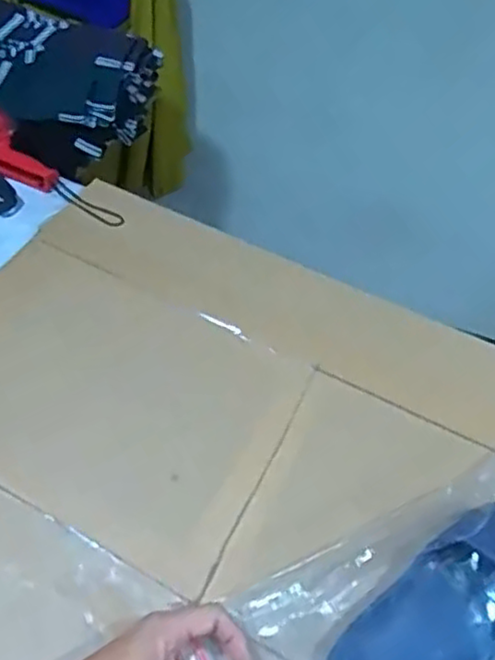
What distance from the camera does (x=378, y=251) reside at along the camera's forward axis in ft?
6.618

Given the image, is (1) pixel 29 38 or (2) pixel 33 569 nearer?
(2) pixel 33 569

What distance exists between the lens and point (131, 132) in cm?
109.2

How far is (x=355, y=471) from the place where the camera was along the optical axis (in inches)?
25.69

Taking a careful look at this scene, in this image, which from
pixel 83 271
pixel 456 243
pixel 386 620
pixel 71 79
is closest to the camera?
pixel 386 620

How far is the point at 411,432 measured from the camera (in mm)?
683

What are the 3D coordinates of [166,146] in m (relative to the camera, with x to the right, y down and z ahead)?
(-0.205, -0.463, 1.687)

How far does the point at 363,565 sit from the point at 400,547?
0.127 feet

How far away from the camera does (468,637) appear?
525 millimetres

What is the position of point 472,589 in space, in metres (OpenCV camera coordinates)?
(0.163, 0.187, 0.536)

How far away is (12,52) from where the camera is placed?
3.426 ft

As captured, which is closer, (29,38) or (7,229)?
(7,229)

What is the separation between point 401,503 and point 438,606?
0.107 metres

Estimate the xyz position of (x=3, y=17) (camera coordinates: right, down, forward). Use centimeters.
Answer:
(-40.5, -51.8, 107.6)

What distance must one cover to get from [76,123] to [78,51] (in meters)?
0.149

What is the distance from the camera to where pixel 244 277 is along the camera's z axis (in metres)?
0.785

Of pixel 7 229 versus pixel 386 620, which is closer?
pixel 386 620

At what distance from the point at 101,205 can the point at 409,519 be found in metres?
0.492

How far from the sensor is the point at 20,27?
1.087m

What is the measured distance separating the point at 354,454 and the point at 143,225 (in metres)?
0.363

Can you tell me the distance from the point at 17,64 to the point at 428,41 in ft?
3.385

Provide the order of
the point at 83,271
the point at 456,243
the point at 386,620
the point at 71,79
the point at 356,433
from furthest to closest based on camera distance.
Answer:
the point at 456,243 → the point at 71,79 → the point at 83,271 → the point at 356,433 → the point at 386,620

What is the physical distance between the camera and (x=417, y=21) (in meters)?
1.600
